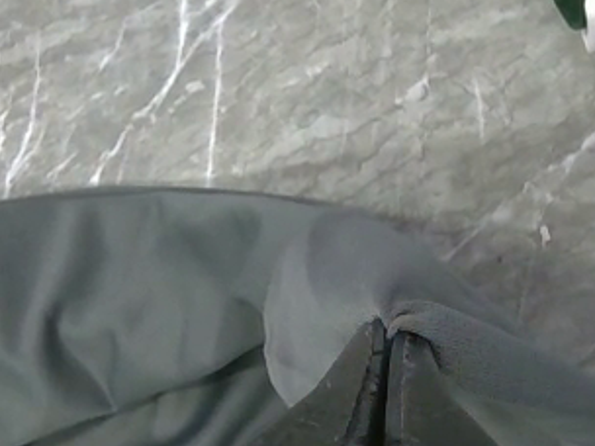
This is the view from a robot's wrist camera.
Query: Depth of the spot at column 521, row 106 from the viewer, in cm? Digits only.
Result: 31.6
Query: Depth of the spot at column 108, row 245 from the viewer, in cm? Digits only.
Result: 36.0
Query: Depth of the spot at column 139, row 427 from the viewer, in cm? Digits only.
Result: 35.2
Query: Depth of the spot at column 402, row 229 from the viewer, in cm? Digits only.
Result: 32.9
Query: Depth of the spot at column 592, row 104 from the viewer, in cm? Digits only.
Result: 30.5
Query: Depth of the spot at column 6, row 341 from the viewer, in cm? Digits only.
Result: 36.2
